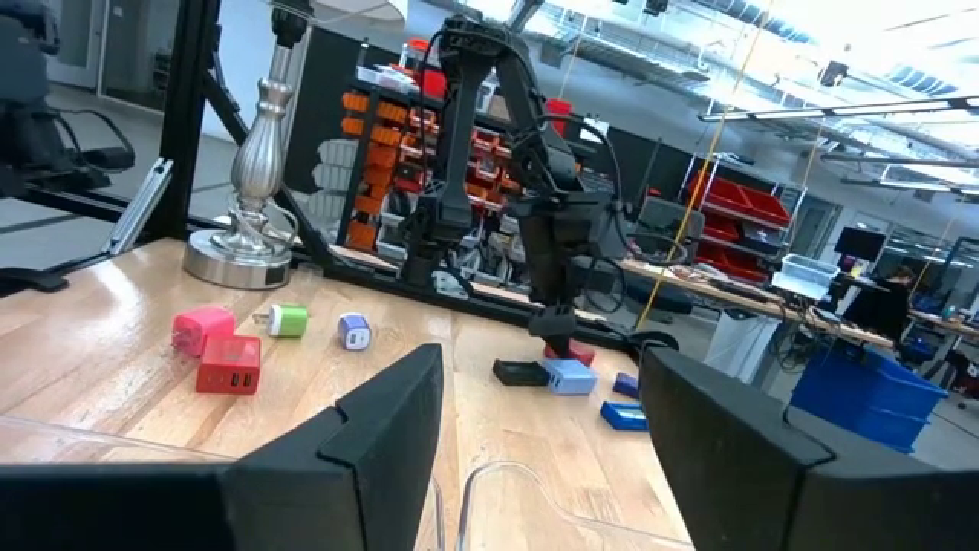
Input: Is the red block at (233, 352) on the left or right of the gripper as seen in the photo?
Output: left
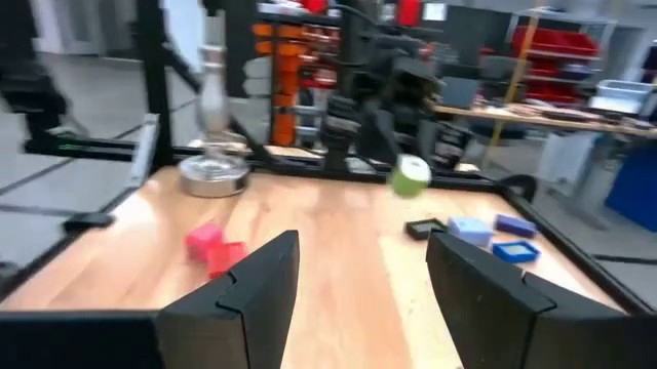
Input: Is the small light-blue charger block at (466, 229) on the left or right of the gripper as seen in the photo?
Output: right
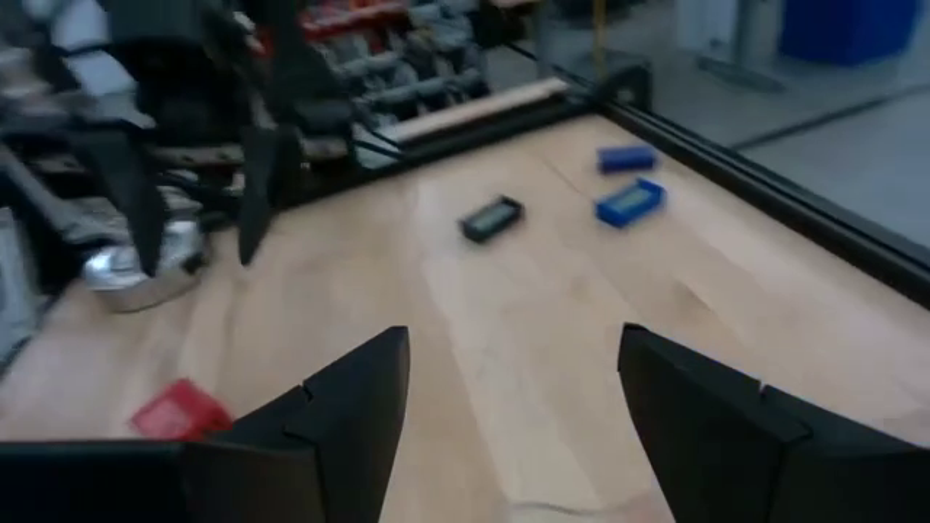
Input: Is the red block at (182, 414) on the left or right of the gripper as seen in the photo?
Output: left
